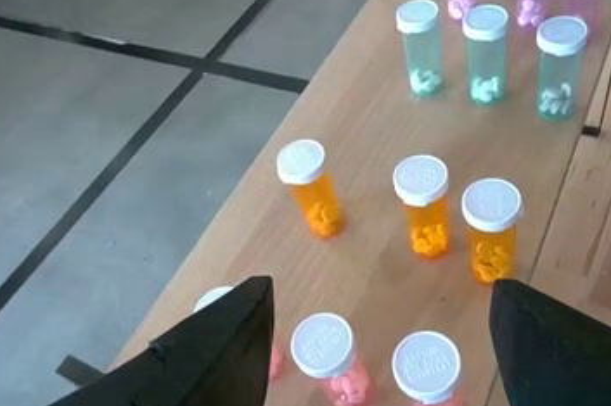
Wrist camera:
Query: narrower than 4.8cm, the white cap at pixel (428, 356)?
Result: Yes.
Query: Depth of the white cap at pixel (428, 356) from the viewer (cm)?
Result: Roughly 22.1cm.
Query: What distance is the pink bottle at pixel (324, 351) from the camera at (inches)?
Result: Roughly 9.1in.
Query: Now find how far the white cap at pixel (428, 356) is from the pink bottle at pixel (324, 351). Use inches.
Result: Roughly 1.7in.
